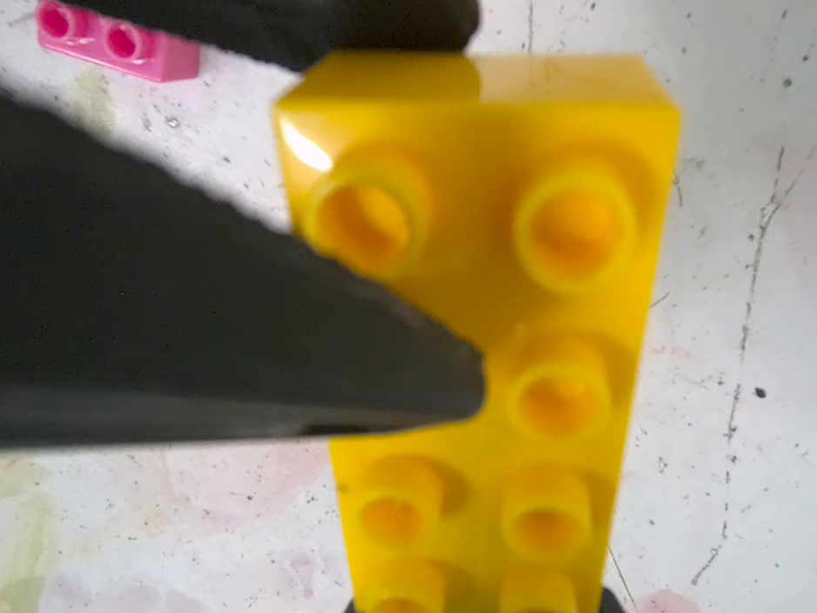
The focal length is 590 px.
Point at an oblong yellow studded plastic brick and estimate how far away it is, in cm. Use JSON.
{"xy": [547, 499], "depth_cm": 6.2}
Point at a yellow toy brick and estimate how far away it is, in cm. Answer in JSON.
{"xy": [477, 179], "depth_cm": 4.8}
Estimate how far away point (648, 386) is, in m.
0.195
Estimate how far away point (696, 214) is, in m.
0.175
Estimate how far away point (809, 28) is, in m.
0.157
